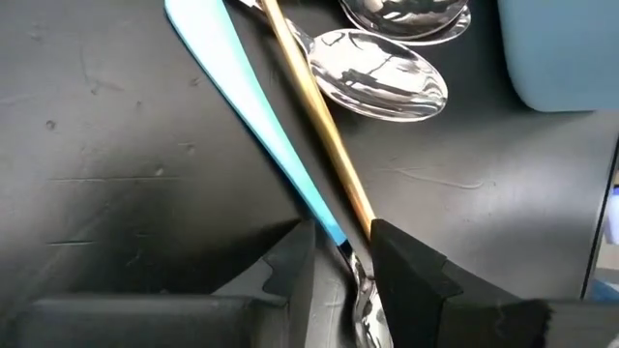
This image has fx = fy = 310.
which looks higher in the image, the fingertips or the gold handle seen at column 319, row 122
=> In the image, the gold handle seen at column 319, row 122 appears higher than the fingertips.
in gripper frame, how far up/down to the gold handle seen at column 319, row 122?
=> It's 3.7 cm up in the gripper's frame.
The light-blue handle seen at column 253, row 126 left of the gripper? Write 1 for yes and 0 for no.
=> 1
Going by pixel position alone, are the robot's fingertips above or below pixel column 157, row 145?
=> The robot's fingertips appear below pixel column 157, row 145 in the photo.
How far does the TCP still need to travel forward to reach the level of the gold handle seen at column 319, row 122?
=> 0.7 cm more.
